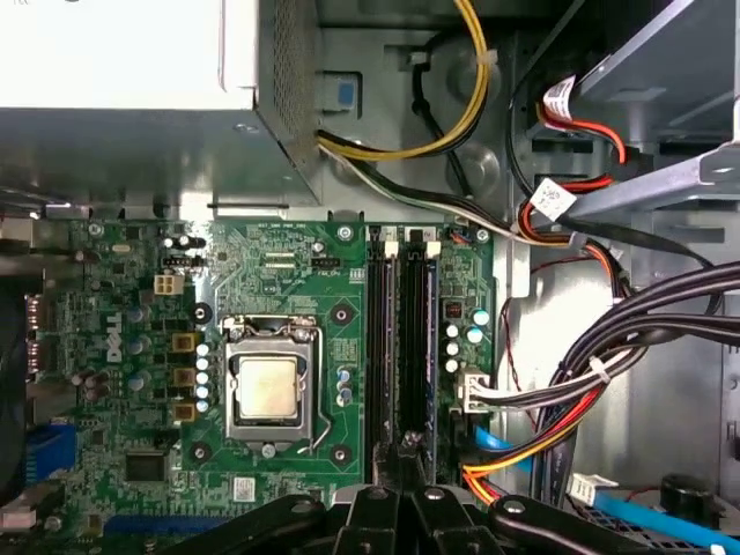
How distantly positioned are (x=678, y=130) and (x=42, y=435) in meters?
0.36

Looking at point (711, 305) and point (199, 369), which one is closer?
point (711, 305)

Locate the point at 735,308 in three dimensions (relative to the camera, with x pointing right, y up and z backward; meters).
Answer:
(0.210, -0.014, -0.259)

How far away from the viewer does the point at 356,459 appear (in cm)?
24.5

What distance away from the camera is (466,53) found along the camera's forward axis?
252 millimetres

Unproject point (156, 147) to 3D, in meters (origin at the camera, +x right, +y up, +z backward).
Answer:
(-0.062, 0.040, -0.134)

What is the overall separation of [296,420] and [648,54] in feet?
0.71

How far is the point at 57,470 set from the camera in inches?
9.56

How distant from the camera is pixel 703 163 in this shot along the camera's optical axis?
0.358 ft

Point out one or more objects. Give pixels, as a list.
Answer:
- wire clamp (318,399)

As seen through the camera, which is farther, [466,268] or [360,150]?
[466,268]

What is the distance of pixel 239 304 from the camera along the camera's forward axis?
244 millimetres

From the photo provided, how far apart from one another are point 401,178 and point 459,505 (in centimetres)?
18.6

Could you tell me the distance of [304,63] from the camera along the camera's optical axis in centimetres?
17.9

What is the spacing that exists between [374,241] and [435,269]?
0.128 ft

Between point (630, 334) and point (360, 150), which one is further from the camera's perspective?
point (360, 150)

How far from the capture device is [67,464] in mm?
240

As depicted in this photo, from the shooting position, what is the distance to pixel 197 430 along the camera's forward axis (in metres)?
0.24
